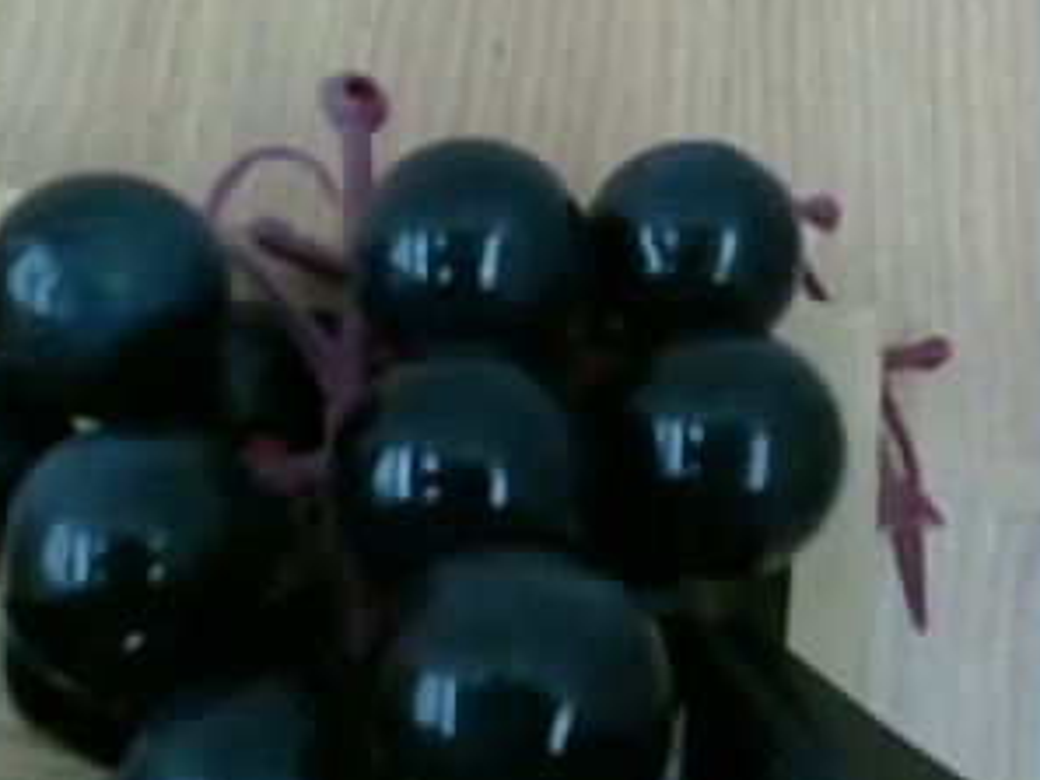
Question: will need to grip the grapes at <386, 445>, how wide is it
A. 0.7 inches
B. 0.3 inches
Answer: A

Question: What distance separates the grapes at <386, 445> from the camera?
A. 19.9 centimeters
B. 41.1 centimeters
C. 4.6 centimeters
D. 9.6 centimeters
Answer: D

